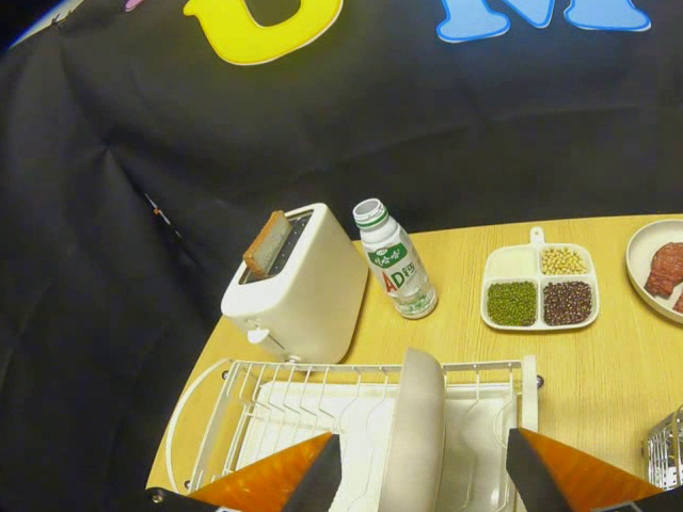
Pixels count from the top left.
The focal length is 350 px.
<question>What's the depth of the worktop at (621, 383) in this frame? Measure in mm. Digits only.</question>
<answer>260</answer>
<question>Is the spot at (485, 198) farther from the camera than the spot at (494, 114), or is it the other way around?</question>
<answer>spot at (485, 198)</answer>
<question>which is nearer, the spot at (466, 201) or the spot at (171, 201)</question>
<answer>spot at (466, 201)</answer>
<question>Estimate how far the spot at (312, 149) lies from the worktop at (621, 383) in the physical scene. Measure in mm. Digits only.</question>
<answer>646</answer>
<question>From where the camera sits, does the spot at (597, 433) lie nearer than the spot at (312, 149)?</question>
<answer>yes</answer>
